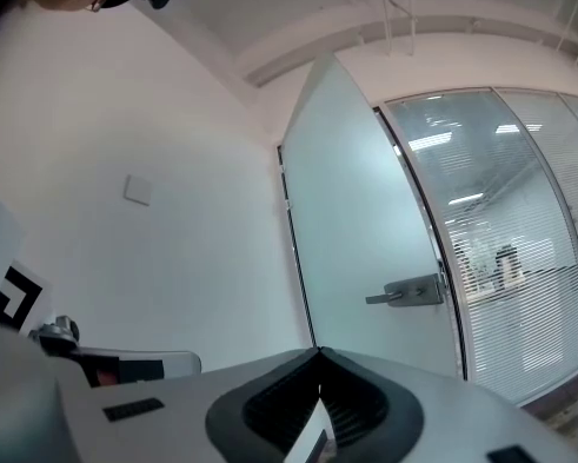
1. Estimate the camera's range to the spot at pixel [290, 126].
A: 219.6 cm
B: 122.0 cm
B: 122.0 cm
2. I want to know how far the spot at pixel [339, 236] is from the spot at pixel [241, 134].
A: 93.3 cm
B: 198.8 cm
A: 93.3 cm
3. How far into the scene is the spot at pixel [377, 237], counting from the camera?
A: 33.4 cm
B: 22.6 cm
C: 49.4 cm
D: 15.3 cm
C: 49.4 cm
